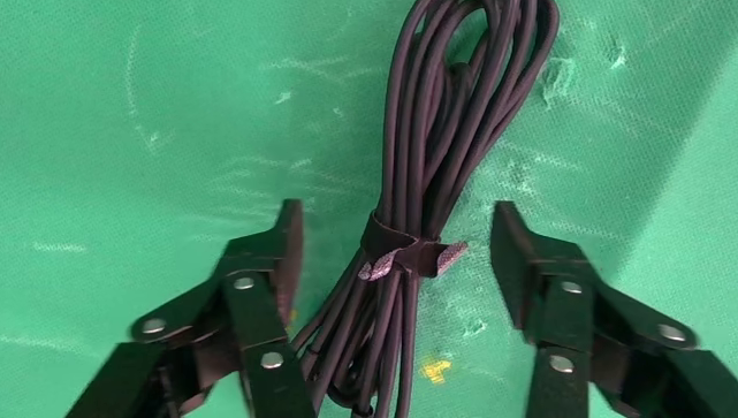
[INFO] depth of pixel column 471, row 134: 143 millimetres.
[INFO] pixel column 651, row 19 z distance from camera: 149 millimetres.
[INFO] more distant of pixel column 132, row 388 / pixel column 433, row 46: Pixel column 433, row 46.
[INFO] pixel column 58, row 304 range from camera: 185 millimetres.
